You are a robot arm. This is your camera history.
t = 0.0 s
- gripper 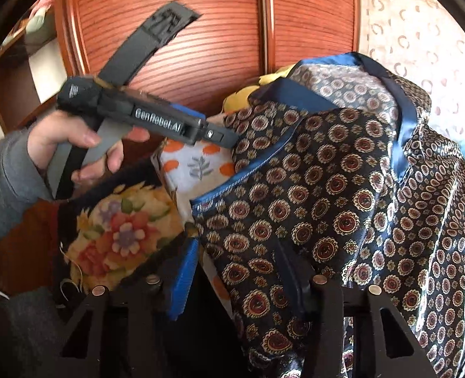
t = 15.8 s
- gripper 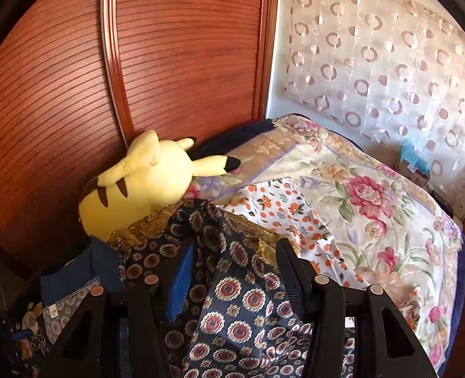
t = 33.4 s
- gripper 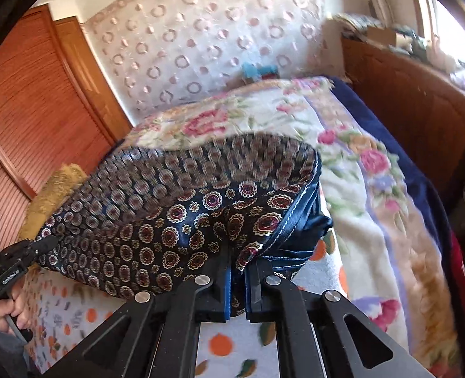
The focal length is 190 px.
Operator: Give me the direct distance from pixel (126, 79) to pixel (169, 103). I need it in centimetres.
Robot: around 59.7 centimetres
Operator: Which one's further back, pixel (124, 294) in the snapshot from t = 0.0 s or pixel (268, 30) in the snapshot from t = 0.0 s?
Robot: pixel (268, 30) in the snapshot from t = 0.0 s
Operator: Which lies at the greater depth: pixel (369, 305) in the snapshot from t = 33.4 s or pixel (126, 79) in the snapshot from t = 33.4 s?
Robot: pixel (126, 79) in the snapshot from t = 33.4 s
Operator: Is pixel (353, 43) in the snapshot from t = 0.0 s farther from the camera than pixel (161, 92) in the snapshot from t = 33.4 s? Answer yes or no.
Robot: no
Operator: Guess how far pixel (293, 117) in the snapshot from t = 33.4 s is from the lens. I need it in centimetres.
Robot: around 80.8 centimetres
